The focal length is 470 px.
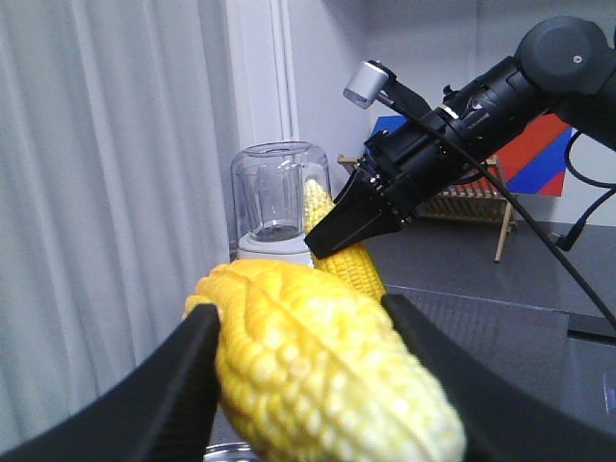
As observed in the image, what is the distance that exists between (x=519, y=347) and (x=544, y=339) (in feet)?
0.190

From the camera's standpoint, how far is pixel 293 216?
3.393ft

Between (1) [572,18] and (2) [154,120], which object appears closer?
(1) [572,18]

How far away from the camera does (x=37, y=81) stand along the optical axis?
2.218 ft

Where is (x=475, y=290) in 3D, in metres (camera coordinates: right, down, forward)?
(0.373, 0.156, 0.982)

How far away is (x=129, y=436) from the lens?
0.217 ft

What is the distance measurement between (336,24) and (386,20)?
0.161 m

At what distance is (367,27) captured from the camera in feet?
4.465

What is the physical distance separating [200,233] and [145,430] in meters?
0.999

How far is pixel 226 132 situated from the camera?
1.056m

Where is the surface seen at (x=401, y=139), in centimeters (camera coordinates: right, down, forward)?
(8.4, -6.0, 37.4)

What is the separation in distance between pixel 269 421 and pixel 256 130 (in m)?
1.058

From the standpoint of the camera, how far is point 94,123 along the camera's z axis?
764mm

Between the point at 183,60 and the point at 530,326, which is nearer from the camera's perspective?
the point at 530,326

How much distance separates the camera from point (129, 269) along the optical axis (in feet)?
2.843

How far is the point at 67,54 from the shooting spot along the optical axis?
71.8 cm

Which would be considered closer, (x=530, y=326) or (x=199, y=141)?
(x=530, y=326)

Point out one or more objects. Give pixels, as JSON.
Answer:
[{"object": "clear blender jar", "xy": [275, 193]}]
